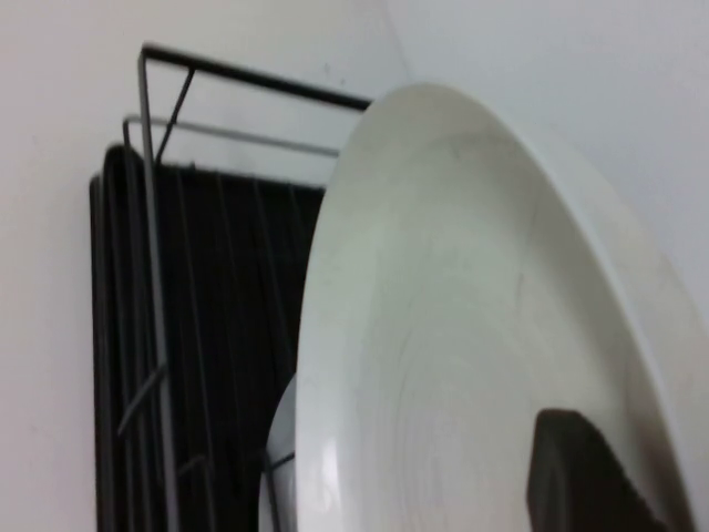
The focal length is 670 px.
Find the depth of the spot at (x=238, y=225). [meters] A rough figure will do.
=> 0.48 m.
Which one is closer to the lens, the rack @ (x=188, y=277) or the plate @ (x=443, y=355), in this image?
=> The plate.
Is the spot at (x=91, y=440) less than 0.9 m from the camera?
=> Yes.
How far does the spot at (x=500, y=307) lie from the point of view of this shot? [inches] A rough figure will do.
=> 7 in.
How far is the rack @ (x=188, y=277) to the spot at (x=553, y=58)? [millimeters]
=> 329 mm.
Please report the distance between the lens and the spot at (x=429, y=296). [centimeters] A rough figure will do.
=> 22 cm.
